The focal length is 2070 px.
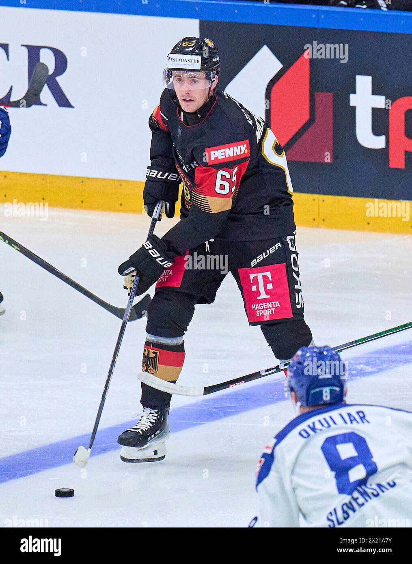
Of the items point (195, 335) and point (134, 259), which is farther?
point (195, 335)

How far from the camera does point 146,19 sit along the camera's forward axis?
14172 millimetres

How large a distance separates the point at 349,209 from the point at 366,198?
19 cm

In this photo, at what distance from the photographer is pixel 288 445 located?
3770mm

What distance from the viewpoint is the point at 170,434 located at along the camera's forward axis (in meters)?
7.08

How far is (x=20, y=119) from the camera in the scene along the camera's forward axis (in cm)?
1450

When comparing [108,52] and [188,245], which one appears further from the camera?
[108,52]

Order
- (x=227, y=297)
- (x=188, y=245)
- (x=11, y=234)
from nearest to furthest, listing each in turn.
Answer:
(x=188, y=245) → (x=227, y=297) → (x=11, y=234)

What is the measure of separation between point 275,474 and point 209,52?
106 inches

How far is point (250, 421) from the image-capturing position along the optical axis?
7.36m

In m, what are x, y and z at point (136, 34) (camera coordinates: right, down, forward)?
(-0.48, -1.70, 14.24)

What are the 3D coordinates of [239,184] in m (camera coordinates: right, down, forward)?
(0.11, -0.31, 6.50)

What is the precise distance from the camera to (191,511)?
5.74m

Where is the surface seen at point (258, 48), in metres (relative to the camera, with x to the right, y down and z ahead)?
(0.35, -1.55, 13.76)

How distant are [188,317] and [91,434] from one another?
0.50 meters

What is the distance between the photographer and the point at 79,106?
47.4ft

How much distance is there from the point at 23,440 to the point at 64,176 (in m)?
7.93

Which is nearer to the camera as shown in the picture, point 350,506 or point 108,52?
point 350,506

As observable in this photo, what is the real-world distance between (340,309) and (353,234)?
3.26 metres

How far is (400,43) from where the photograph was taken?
520 inches

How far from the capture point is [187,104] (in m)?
6.18

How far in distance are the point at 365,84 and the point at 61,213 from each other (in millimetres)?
2546

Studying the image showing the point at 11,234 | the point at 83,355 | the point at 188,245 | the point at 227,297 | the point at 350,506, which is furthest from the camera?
the point at 11,234
